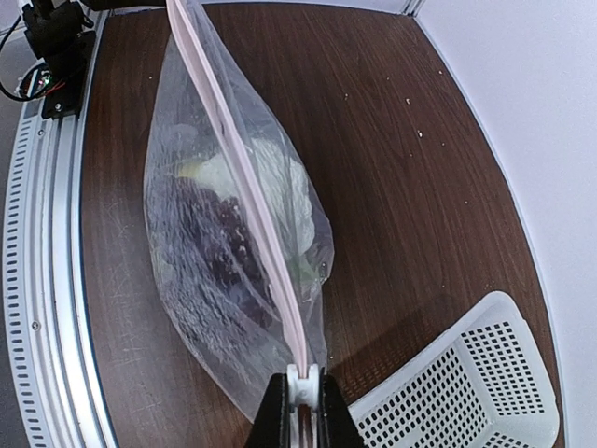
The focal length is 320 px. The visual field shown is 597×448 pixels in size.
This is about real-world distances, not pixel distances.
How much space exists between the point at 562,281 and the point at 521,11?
51.5cm

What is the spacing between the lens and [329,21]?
1.838 feet

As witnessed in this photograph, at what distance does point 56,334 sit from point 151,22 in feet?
1.75

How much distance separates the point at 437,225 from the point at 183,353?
0.39 metres

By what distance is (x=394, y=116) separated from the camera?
0.50 m

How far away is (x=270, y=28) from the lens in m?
0.51

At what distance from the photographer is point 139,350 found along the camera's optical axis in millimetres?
302

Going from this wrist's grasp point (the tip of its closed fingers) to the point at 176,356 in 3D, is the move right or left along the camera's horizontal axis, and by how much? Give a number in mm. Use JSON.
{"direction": "left", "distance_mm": 142}

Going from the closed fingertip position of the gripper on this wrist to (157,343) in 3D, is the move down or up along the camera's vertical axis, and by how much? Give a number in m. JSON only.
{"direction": "down", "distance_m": 0.080}

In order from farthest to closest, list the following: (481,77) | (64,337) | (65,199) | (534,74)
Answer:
(481,77) → (534,74) → (65,199) → (64,337)

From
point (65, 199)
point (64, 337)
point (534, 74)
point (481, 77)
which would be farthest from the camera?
point (481, 77)

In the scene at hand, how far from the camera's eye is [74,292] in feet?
0.99

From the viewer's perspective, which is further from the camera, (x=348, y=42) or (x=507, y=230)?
(x=348, y=42)

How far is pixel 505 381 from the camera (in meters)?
0.34

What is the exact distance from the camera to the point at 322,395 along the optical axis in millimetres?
79

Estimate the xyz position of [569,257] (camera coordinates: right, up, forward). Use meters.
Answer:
(0.479, -0.063, 0.427)

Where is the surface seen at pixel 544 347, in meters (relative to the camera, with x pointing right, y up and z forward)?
(0.440, -0.229, 0.429)

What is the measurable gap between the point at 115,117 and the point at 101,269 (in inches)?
8.66

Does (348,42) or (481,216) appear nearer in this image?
(481,216)

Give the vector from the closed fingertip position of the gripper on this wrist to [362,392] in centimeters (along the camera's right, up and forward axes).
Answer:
(7.0, -15.3, 25.2)

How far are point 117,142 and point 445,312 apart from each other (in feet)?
1.69

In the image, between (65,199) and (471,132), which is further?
(471,132)

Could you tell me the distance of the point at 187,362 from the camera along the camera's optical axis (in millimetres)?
312

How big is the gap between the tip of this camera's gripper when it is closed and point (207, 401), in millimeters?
277

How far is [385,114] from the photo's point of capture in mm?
499

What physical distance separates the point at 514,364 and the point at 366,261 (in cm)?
25.0

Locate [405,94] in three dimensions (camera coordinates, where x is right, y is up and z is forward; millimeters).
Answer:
(188, 234, 530)
